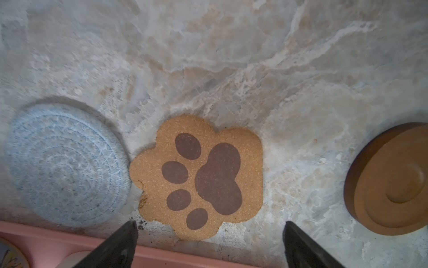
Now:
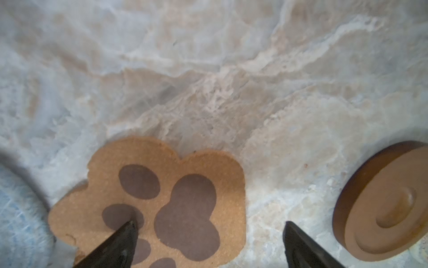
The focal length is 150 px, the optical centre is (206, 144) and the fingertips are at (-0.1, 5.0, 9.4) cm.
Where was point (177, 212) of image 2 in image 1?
[211, 172]
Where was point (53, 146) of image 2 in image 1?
[137, 118]
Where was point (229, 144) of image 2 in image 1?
[252, 120]
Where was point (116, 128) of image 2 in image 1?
[176, 107]
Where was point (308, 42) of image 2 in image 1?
[313, 44]
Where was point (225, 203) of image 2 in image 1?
[247, 168]
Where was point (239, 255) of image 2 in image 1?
[257, 215]
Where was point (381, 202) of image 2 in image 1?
[388, 176]
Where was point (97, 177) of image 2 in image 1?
[162, 141]
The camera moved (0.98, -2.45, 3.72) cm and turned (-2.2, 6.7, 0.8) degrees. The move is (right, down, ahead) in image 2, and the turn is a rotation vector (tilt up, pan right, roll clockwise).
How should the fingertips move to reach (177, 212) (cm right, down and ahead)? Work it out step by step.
Match in image 1: (211, 172)
Lens distortion: small
Corrected for the turn = (211, 172) rotated by (2.2, -6.7, -0.8) degrees = (194, 166)
Disparity in y = 166 - 212 = -46 px
Pixels from centre = 166 - 144 = 22 px
Depth = (focal length × move down - pixels from centre × move ahead) / disparity = (150 × (-2.45) - 22 × 3.72) / (-46) = (-367.5 - 81.84) / (-46) = -449.34 / (-46) = 9.8 cm
Right of the camera ≈ -1.9 cm
Down from the camera ≈ 4.1 cm
From the fingertips = (right, down, depth) - fingertips = (-1.9, 4.1, 9.8) - (-0.1, 5.0, 9.4) = (-1.8, -0.9, 0.4) cm
Would the fingertips close on that exact spot? maybe
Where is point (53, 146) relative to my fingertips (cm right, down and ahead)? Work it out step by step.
Match in image 1: (137, 118)
Lens distortion: small
Corrected for the turn = (137, 118) rotated by (2.2, -6.7, -0.8) degrees = (113, 111)
Disparity in x = 113 - 53 = 60 px
Pixels from centre = 113 - 206 = -93 px
Depth = (focal length × move right - pixels from centre × move ahead) / disparity = (150 × 0.98 - (-93) × 3.72) / 60 = (147 - (-345.96)) / 60 = 492.96 / 60 = 8.2 cm
Right of the camera = (x - centre x) × depth / focal length = (53 - 206) × 8.2 / 150 = -8.4 cm
Down from the camera = (y - centre y) × depth / focal length = (146 - 144) × 8.2 / 150 = 0.1 cm
From the fingertips = (right, down, depth) - fingertips = (-8.4, 0.1, 8.2) - (-0.1, 5.0, 9.4) = (-8.3, -4.9, -1.2) cm
Would the fingertips close on that exact spot? no
